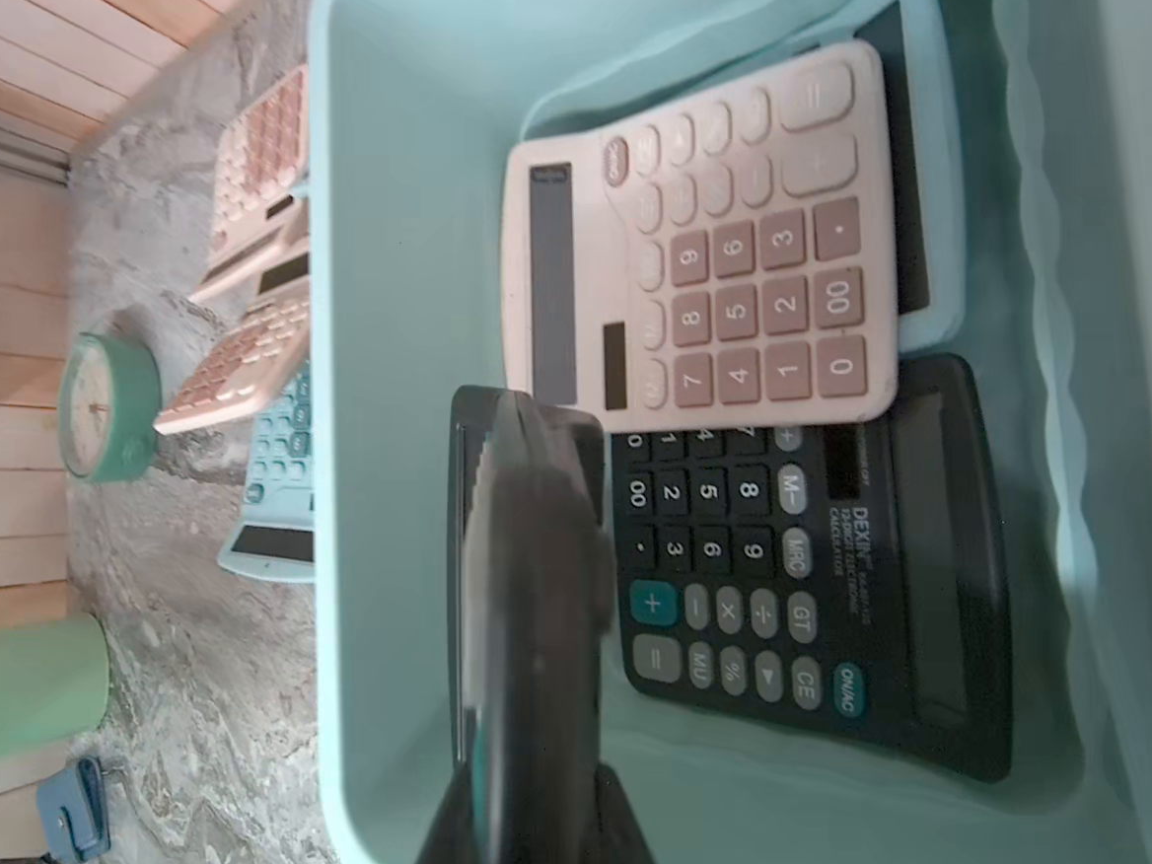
Q1. Could you tell me the width of the cream calculator at pixel (698, 227)? Use centimetres. Answer in JSON.
A1. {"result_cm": 14.8}

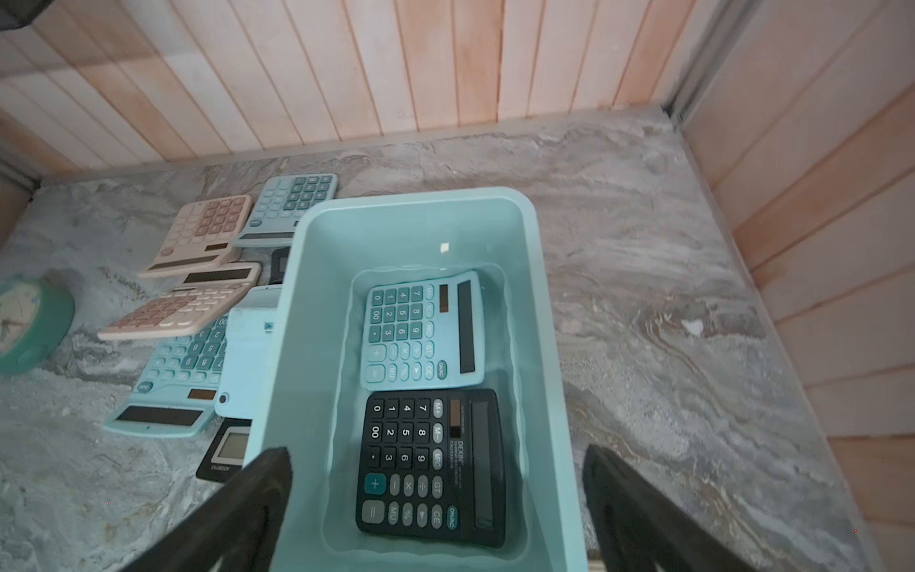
Q2. Could you tell me the width of the black calculator at pixel (430, 491)? Use centimetres. Answer in JSON.
A2. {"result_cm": 14.2}

